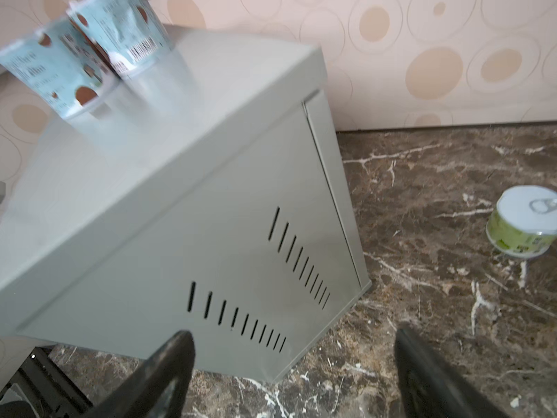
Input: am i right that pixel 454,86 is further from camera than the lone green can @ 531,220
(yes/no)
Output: Yes.
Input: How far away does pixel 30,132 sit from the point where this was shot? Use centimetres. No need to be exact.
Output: Maybe 58 cm.
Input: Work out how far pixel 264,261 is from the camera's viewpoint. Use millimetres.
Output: Depth: 199 mm.
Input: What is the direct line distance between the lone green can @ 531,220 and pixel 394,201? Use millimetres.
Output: Around 195 mm.
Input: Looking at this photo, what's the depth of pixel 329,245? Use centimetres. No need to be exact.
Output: Its depth is about 24 cm.
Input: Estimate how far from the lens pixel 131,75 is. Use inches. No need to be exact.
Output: Close to 11 in.
